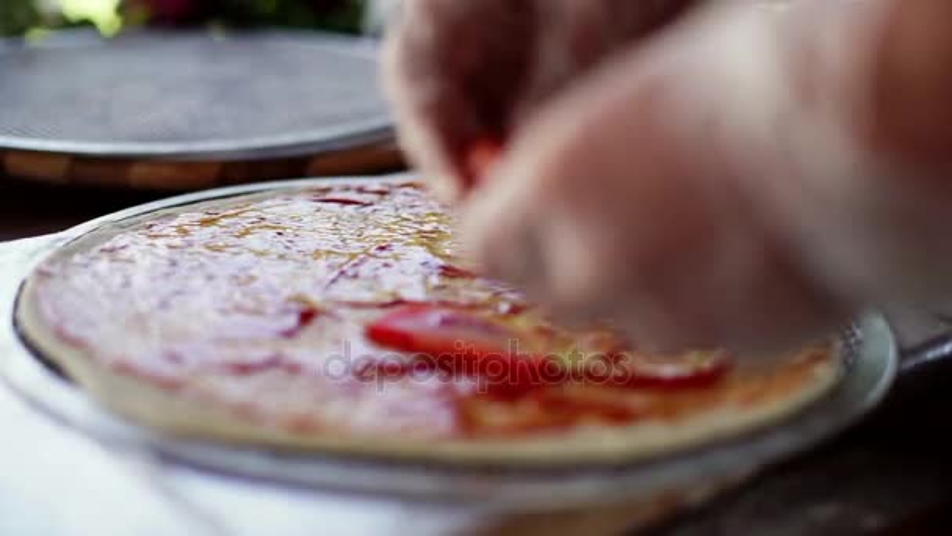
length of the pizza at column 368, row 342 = 29cm
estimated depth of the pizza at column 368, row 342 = 64cm
